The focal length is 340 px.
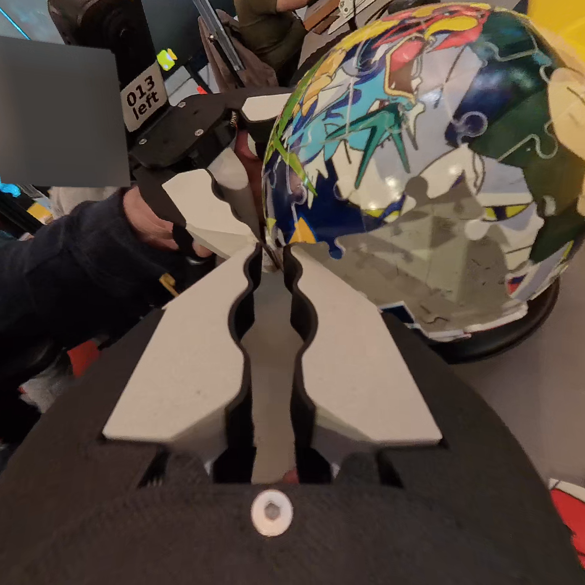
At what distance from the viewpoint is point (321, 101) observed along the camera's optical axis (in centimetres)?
10.8

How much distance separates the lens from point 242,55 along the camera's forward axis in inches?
62.17

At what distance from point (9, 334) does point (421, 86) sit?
393mm

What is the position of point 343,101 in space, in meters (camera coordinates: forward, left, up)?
(0.102, -0.015, 0.058)

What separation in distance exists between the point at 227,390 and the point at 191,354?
0.047 ft

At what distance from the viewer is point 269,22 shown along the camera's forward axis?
153.8 centimetres

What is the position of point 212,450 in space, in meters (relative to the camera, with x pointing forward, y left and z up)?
(0.071, 0.017, -0.033)

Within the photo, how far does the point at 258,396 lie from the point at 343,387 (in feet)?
0.51

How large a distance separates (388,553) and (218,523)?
0.077ft

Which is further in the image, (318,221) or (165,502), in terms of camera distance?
(318,221)

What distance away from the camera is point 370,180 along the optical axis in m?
0.10

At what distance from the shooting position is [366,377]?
0.08m

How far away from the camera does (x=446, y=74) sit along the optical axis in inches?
3.62

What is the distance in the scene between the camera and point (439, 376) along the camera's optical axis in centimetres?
8.0

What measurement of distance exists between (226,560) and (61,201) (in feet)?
3.88

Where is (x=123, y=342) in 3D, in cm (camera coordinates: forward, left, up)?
(8.2, 4.2, -1.2)

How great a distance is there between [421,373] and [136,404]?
0.205 feet

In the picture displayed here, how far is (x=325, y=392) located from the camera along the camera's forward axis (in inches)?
2.91

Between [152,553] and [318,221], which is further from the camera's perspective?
[318,221]

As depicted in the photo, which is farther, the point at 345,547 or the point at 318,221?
the point at 318,221

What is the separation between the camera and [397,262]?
0.10 m
